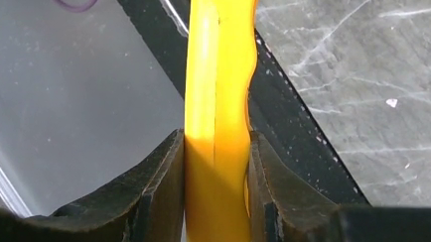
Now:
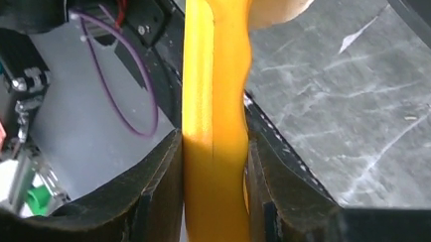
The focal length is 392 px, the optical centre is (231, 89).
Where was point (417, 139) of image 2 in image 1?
[374, 10]
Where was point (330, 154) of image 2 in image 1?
[289, 26]
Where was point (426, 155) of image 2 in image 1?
[378, 25]
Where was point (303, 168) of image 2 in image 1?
[258, 42]
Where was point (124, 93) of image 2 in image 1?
out of view
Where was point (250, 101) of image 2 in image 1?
out of view
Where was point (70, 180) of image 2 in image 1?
out of view
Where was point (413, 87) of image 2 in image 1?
out of view
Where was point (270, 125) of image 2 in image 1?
out of view
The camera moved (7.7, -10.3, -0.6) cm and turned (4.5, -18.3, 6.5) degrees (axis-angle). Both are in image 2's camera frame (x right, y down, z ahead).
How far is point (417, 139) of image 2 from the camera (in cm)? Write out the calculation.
Match in image 1: (374, 10)
Lens distortion: small
Without the rotation = (374, 10) rotated by (-4.5, 18.3, -6.5) degrees = (526, 4)
Parallax in y = 4 - 139 = -135 px
Pixels from centre = 4 - 89 = -85 px
Depth = (focal length * move down - pixels from centre * move ahead) / parallax = (392 * (-10.3) - (-85) * (-0.6)) / (-135) = (-4037.6 - 51) / (-135) = -4088.6 / (-135) = 30.3 cm
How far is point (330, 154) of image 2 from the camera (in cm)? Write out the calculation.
Match in image 1: (289, 26)
Lens distortion: small
Without the rotation = (289, 26) rotated by (-4.5, 18.3, -6.5) degrees = (420, 38)
Parallax in y = 38 - 154 = -116 px
Pixels from centre = 38 - 89 = -51 px
Depth = (focal length * move down - pixels from centre * move ahead) / parallax = (392 * (-10.3) - (-51) * (-0.6)) / (-116) = (-4037.6 - 30.6) / (-116) = -4068.2 / (-116) = 35.1 cm
